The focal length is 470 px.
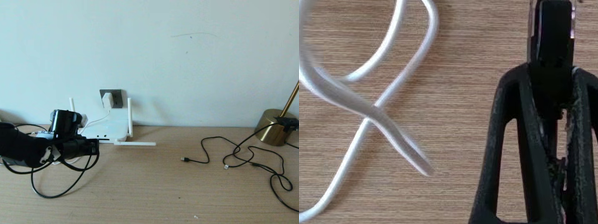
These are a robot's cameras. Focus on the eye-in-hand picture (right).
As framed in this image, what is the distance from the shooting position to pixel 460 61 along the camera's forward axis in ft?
0.602

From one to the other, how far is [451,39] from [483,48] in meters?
0.013

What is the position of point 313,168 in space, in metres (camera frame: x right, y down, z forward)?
(-0.050, 0.021, 0.186)

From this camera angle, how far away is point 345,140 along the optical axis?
0.185 metres

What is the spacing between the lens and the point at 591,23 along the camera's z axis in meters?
0.180

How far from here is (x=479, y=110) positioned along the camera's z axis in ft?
0.597

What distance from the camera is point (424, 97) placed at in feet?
0.603

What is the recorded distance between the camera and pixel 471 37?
0.602 feet

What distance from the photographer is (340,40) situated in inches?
7.37

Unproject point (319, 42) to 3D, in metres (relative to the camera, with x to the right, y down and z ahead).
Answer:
(-0.048, -0.027, 0.188)

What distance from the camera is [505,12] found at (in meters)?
0.183

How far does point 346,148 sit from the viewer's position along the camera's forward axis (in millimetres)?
185

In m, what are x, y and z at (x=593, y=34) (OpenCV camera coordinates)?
(0.058, -0.031, 0.180)
